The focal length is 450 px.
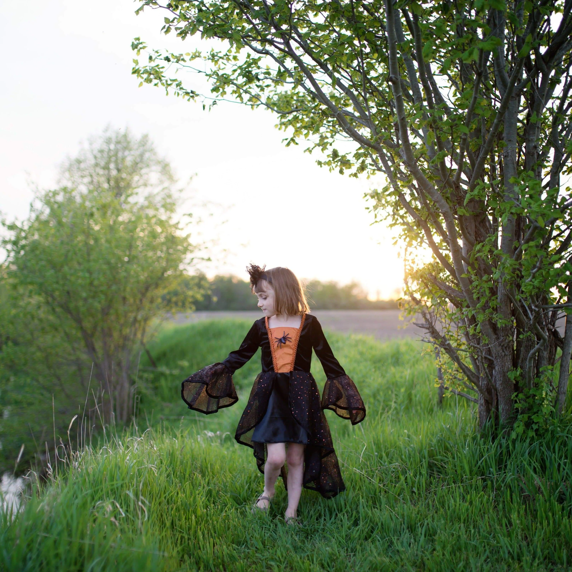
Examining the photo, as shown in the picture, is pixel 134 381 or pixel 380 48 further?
pixel 134 381

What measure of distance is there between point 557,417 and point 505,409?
337 millimetres

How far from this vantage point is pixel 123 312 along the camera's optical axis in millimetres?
8367

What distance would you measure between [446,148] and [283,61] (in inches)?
50.5

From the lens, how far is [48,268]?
7.53 metres

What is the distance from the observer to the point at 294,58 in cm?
267

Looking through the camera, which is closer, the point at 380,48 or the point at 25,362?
the point at 380,48

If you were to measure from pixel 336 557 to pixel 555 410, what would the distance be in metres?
1.77

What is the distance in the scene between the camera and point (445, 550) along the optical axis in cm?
227

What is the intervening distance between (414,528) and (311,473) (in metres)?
0.71

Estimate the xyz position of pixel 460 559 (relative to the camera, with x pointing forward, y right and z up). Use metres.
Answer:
(2.22, 0.86, -1.35)

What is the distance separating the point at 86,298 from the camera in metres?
7.82

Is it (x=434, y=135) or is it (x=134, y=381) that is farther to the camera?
(x=134, y=381)

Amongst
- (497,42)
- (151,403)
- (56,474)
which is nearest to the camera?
(497,42)

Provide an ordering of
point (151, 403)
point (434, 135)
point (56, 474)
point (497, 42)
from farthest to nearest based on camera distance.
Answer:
1. point (151, 403)
2. point (56, 474)
3. point (434, 135)
4. point (497, 42)

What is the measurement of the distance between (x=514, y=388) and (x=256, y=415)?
1.77 m

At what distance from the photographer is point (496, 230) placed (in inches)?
117

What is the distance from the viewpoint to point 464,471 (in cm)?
297

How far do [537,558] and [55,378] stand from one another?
8814 millimetres

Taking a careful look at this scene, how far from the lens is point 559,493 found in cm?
269

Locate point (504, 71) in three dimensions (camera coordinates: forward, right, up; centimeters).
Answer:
(261, 127, 125)

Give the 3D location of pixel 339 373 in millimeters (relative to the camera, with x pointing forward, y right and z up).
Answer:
(3100, 367, -605)

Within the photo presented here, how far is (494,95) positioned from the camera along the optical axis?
2.86 m
